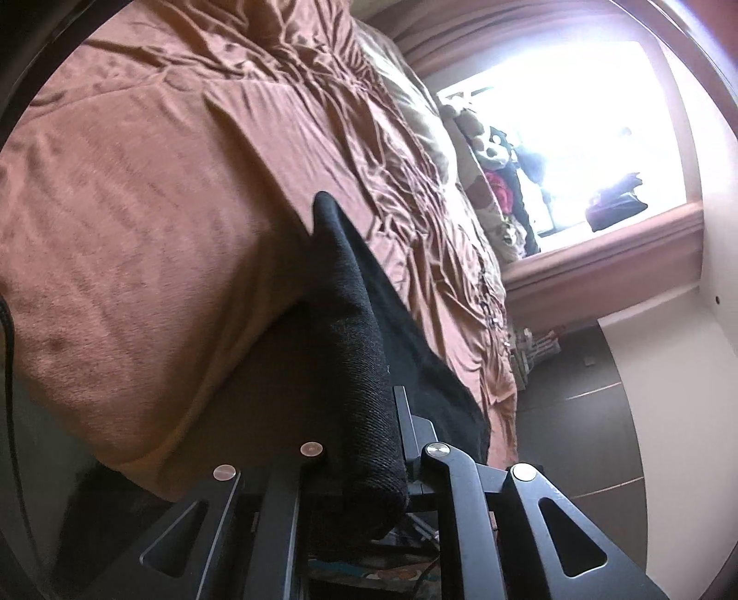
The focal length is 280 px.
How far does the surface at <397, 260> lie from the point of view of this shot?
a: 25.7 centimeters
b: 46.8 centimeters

b: 46.8 centimeters

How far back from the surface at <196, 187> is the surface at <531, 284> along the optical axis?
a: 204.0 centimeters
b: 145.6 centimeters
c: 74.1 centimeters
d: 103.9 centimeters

b: 145.6 centimeters

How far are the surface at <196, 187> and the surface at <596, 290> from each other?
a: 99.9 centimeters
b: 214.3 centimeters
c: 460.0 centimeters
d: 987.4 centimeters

b: 214.3 centimeters

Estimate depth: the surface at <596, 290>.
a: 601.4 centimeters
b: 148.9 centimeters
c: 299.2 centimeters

b: 148.9 centimeters

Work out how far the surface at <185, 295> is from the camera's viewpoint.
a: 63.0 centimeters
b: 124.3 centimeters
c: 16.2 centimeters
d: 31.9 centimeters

c: 16.2 centimeters

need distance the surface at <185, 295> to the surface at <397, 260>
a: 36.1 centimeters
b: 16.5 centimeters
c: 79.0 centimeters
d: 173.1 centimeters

a: 36.1 centimeters

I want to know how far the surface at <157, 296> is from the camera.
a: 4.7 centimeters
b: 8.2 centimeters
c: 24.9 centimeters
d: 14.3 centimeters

d: 14.3 centimeters

